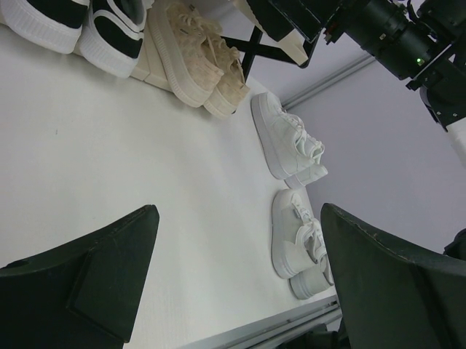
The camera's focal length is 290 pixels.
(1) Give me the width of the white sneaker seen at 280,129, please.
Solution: My estimate is 4.7 in.
